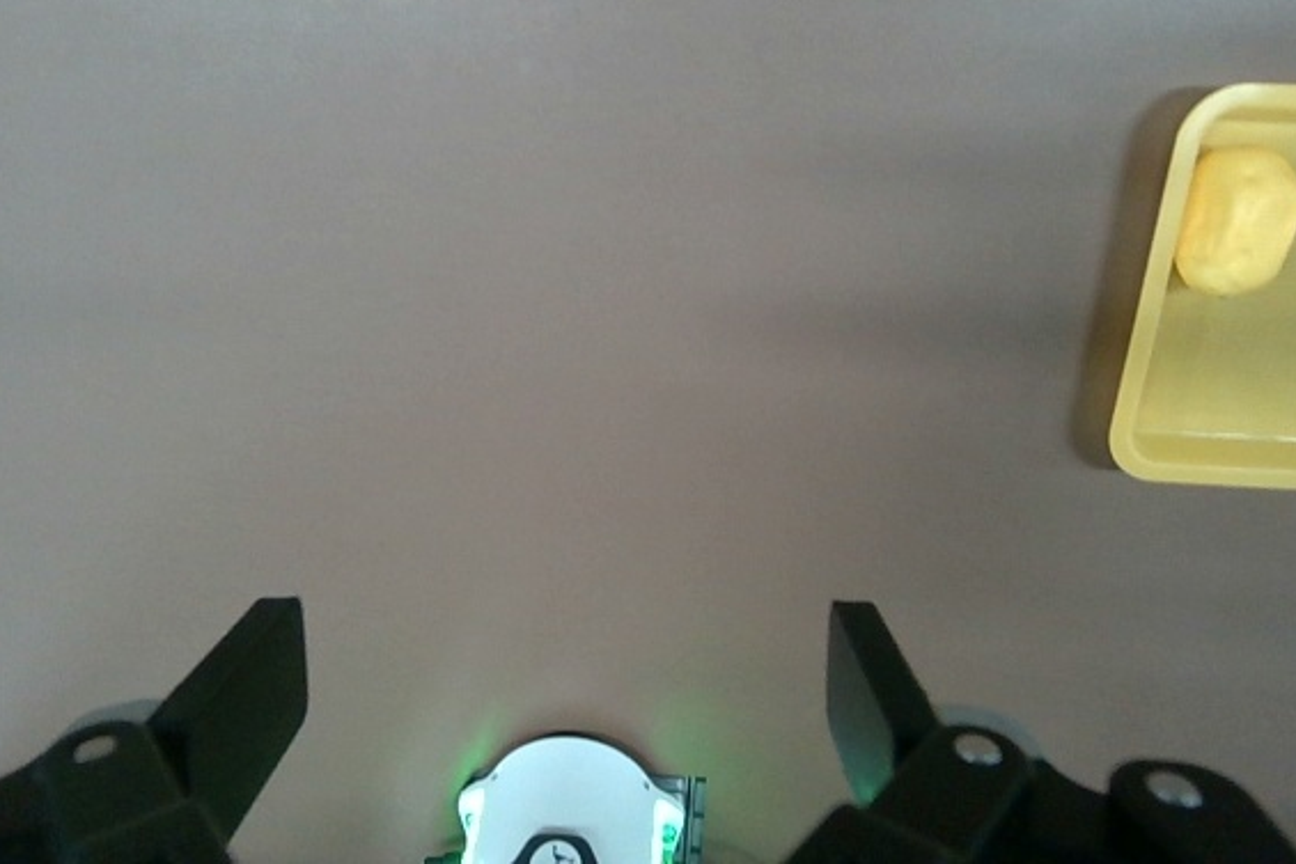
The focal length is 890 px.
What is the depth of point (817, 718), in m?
0.695
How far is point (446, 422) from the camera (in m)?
0.642
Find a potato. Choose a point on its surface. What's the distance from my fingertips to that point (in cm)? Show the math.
Where the fingertips would meet: at (568, 659), depth ≈ 16.4 cm
Potato: at (1246, 193), depth ≈ 52.4 cm
Ahead = object depth - fingertip depth = 52.4 - 16.4 = 36.0 cm
Right of the fingertips ≈ 38.1 cm
Down from the fingertips ≈ -14.0 cm
Distance = sqrt(ahead^2 + right^2 + down^2) = sqrt(36.0^2 + 38.1^2 + (-14.0)^2) = 54.3 cm
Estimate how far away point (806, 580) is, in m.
0.659
